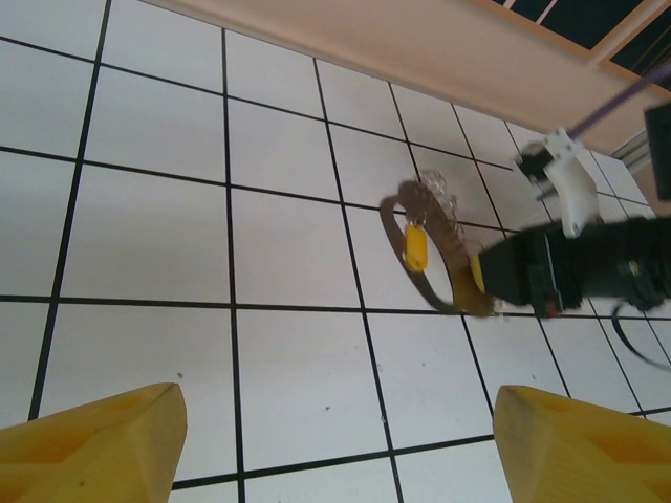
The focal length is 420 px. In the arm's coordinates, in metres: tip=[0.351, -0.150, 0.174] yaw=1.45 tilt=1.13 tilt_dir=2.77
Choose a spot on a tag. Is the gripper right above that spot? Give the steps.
Tag: at (415, 236)
Where the gripper would land: (195, 480)
Error right in the picture: about 0.159 m
Error up in the picture: about 0.207 m
Picture right, in the arm's axes = (cos(yaw), sin(yaw)) = (cos(1.45), sin(1.45)) = (0.121, 0.993)
Picture up, in the arm's axes = (-sin(yaw), cos(yaw)) = (-0.993, 0.121)
Move = error right * picture right + error up * picture up = 0.159 * (0.121, 0.993) + 0.207 * (-0.993, 0.121) = (-0.186, 0.183) m
Goal = tip + move = (0.351, -0.150) + (-0.186, 0.183) = (0.165, 0.033) m
Distance to move = sqrt((-0.186)^2 + 0.183^2) = 0.261 m
Lined up (within 0.02 m)? 0.261 >= 0.02, so no
